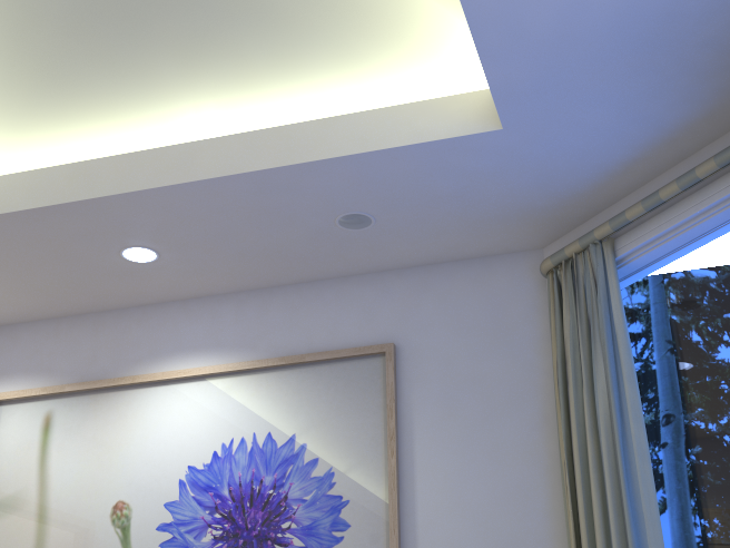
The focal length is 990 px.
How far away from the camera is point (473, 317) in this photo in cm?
357

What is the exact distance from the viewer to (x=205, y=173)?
3.14 m

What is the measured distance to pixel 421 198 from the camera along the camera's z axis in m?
3.26

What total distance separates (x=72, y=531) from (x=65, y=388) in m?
0.57

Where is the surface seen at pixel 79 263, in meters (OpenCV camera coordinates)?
(-1.04, -0.04, 3.68)

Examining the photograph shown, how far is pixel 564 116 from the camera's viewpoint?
282 cm

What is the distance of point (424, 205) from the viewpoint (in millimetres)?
3297

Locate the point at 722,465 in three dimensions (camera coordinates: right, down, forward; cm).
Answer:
(103, 55, 276)

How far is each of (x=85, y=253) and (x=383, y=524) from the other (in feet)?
4.69

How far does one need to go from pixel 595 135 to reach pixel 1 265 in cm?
219

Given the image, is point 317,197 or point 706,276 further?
point 317,197

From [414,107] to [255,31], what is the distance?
55 cm

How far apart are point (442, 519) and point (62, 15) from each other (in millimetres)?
2039

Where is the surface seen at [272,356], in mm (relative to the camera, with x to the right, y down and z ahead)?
(-350, 314, 3764)

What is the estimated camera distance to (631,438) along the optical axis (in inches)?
116

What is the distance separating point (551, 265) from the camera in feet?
11.2

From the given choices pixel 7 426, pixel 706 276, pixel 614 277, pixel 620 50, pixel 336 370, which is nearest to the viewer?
pixel 620 50

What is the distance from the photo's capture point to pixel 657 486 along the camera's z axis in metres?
2.97

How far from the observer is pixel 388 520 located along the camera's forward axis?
3360mm

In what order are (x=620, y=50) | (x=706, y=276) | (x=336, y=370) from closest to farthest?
(x=620, y=50), (x=706, y=276), (x=336, y=370)

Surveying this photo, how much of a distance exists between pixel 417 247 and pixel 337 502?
948 millimetres

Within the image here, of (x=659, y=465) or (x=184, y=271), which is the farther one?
(x=184, y=271)

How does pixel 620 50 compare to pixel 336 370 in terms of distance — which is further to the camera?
pixel 336 370
